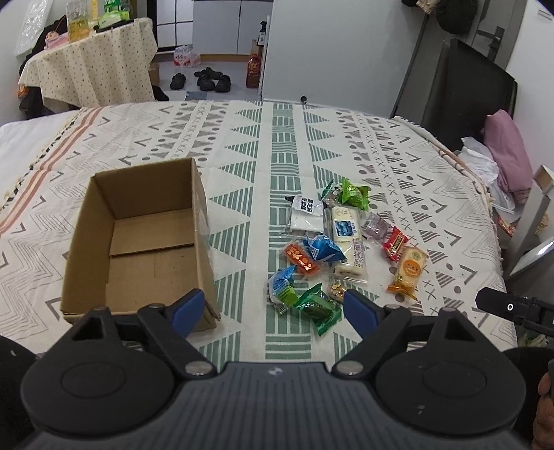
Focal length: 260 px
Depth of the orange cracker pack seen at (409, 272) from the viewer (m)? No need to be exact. 0.32 metres
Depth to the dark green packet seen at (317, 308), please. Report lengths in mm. 274 millimetres
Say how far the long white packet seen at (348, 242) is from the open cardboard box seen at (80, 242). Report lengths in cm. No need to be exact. 34 centimetres
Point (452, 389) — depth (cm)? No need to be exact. 4 centimetres
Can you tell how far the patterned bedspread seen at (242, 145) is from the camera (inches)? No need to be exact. 20 inches
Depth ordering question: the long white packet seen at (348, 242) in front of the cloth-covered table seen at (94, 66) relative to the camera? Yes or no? yes
